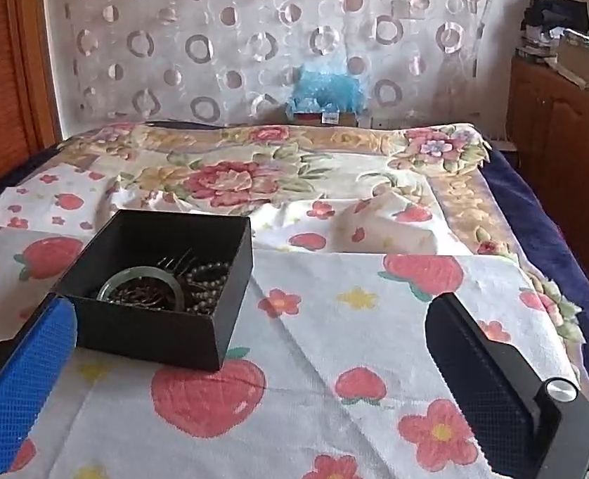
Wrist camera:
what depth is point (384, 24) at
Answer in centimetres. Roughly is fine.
188 cm

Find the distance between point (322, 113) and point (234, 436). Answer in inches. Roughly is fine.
73 in

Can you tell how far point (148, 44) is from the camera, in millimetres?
1958 mm

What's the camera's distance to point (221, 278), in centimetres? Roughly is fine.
38 cm

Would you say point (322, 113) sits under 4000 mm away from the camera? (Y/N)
Y

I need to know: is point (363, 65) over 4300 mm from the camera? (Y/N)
N

